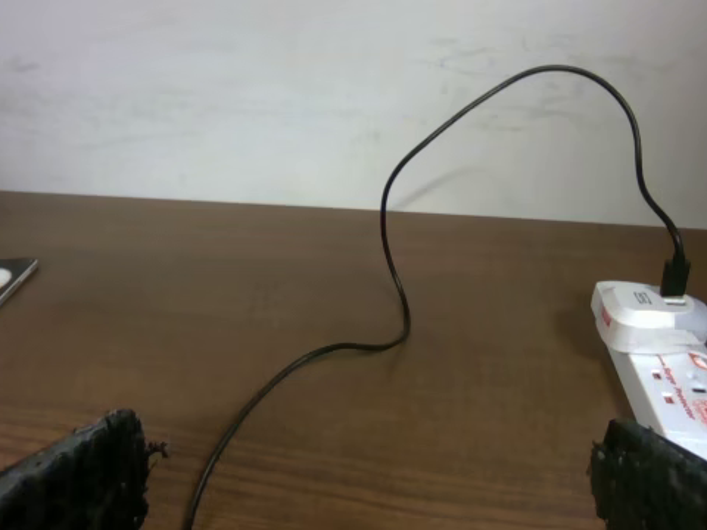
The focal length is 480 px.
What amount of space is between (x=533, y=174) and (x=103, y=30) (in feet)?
1.85

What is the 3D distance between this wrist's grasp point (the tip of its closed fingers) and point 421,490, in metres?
0.21

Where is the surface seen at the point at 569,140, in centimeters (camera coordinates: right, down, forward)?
(26.3, -15.1, 56.6)

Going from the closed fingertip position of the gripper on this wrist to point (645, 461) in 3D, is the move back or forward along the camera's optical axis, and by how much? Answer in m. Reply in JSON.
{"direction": "back", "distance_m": 0.018}

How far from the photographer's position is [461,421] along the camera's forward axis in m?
0.32

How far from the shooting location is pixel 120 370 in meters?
0.38

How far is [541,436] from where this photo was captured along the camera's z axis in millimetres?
307

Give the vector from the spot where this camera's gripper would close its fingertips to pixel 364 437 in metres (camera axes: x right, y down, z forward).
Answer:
(0.003, 0.078, 0.215)

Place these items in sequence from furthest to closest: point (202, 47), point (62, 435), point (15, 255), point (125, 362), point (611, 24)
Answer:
1. point (202, 47)
2. point (15, 255)
3. point (611, 24)
4. point (125, 362)
5. point (62, 435)

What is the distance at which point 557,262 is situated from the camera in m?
0.51

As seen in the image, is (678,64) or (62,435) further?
(678,64)

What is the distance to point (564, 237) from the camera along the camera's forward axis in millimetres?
566

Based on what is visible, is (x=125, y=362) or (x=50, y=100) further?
(x=50, y=100)

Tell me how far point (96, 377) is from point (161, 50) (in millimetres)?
422

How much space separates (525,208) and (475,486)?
1.386 feet

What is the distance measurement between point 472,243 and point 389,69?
0.749 feet

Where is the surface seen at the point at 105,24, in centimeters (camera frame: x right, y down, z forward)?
(-30.3, -29.6, 59.5)

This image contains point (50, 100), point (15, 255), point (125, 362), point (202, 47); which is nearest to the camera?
point (125, 362)

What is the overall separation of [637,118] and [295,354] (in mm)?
475

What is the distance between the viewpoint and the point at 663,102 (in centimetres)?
52.7

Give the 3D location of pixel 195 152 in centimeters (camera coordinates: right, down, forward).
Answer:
(-21.2, -15.2, 65.2)

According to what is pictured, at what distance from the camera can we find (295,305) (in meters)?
0.45

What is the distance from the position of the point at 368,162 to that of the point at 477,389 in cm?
36.0

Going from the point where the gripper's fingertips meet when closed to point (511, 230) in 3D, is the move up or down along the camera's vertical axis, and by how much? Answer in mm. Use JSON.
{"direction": "up", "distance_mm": 78}

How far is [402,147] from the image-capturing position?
0.60 m

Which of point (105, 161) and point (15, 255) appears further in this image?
point (105, 161)

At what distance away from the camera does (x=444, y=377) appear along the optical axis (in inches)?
14.10
